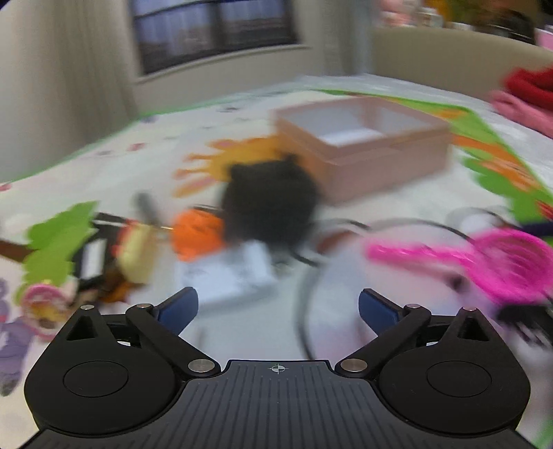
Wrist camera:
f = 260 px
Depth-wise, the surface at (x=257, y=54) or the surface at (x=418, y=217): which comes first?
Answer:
surface at (x=418, y=217)
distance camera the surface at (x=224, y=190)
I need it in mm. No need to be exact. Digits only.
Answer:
212
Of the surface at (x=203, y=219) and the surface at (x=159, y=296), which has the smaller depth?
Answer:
surface at (x=159, y=296)
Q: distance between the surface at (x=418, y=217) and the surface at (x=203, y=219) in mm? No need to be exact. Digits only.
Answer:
209
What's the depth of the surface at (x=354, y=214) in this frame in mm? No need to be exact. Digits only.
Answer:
252
